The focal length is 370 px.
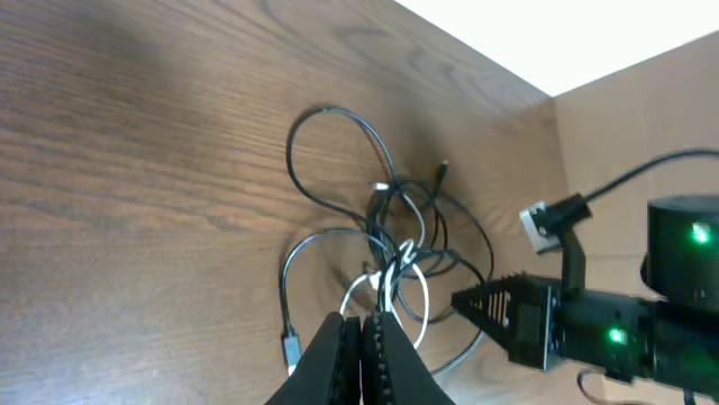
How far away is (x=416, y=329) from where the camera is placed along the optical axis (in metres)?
0.451

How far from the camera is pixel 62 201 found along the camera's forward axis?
244 mm

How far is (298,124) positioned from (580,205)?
274 mm

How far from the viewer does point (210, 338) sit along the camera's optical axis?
291mm

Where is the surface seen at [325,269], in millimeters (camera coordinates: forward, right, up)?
(377, -38, -68)

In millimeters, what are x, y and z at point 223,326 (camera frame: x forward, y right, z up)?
(299, -115, -102)

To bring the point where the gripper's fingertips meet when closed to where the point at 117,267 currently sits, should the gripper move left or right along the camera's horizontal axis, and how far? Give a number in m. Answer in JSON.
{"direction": "left", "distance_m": 0.174}

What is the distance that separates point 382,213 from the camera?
44.7cm

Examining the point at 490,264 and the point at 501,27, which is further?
the point at 501,27

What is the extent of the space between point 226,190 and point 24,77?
152 millimetres

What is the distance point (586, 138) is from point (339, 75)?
2.277 ft

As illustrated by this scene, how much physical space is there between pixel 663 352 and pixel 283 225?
302mm

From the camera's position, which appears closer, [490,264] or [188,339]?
[188,339]

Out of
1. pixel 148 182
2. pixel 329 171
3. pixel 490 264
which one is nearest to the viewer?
pixel 148 182

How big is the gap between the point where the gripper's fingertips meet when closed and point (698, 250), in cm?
21.6

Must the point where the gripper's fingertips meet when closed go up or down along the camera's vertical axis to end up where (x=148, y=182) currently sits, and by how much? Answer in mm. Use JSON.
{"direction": "up", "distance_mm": 49}

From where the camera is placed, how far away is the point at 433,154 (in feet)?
1.779

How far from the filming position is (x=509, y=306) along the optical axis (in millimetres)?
291

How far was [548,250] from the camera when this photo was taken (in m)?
0.296

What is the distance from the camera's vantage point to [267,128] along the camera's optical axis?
0.362m

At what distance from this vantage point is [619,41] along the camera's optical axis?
2.411 feet

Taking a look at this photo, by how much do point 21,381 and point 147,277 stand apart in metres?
0.086

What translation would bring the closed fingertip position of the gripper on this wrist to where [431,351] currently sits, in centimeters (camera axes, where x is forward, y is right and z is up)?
(36.7, 8.9, -15.4)

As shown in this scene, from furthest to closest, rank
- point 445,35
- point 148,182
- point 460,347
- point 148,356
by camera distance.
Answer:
point 445,35
point 460,347
point 148,182
point 148,356

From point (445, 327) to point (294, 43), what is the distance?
0.400 metres

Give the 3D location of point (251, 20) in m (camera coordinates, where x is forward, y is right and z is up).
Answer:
(0.371, -0.114, 0.186)

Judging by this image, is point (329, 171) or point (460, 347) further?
point (460, 347)
